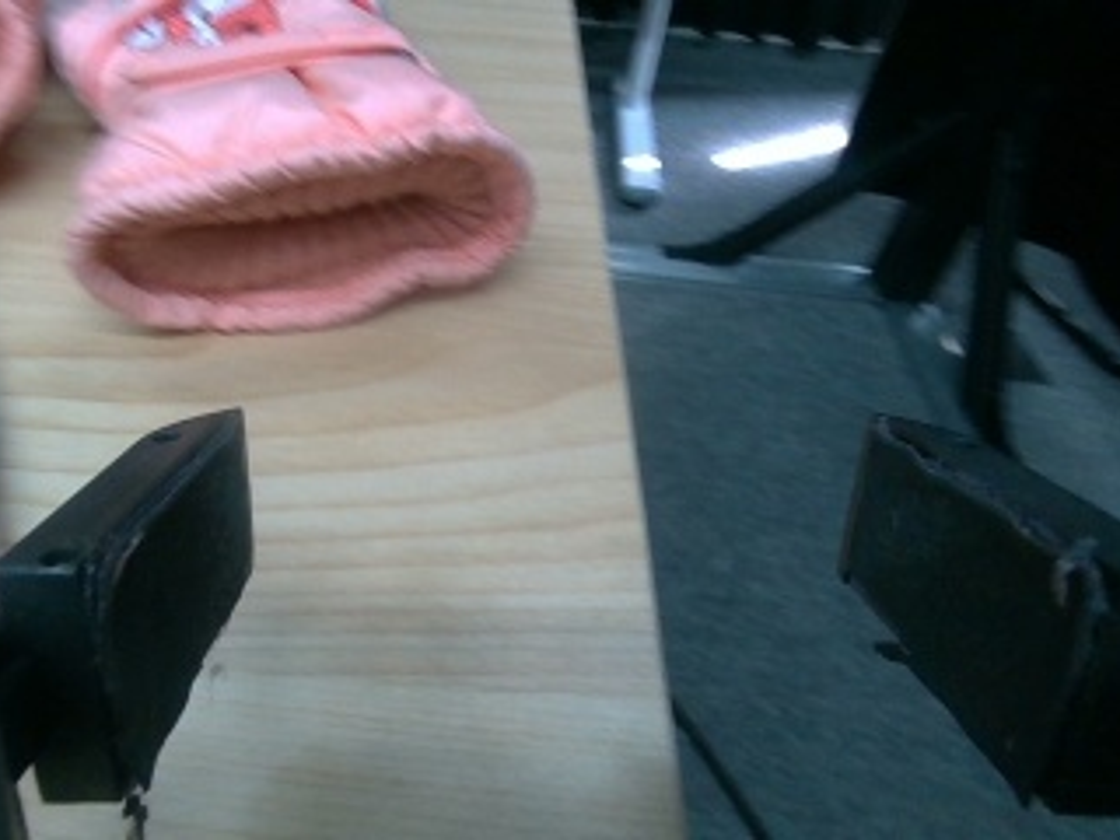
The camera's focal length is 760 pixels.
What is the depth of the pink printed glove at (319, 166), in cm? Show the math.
True span ≈ 9.1 cm
Edge pixels: (89, 166), (523, 166)
Apparent span = 523 − 89 = 434 px
Distance from the camera = focal length × true span ÷ apparent span = 760 × 9.1 ÷ 434 = 15.9 cm
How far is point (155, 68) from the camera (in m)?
0.176
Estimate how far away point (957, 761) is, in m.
0.723
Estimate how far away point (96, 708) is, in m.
0.063
